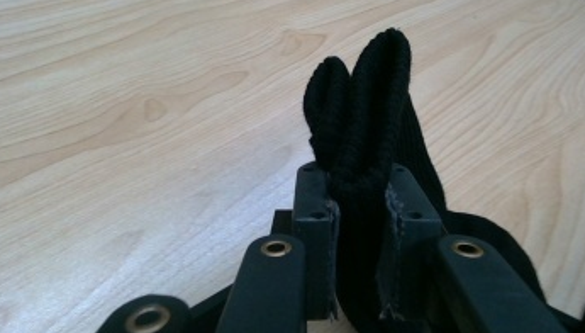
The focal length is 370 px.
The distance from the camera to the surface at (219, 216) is 0.172 m.
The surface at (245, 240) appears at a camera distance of 0.167 m.
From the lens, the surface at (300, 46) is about 0.244 m away.
